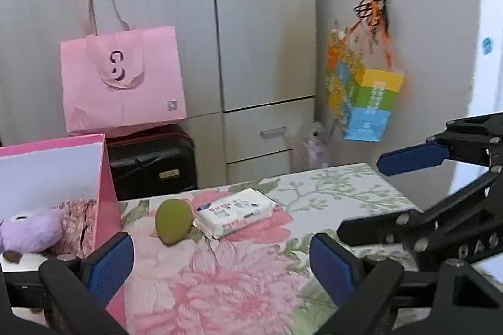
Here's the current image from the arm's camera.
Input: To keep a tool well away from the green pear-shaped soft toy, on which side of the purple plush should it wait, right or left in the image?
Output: left
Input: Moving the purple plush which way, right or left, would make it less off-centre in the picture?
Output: right
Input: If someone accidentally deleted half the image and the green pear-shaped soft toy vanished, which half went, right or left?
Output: left
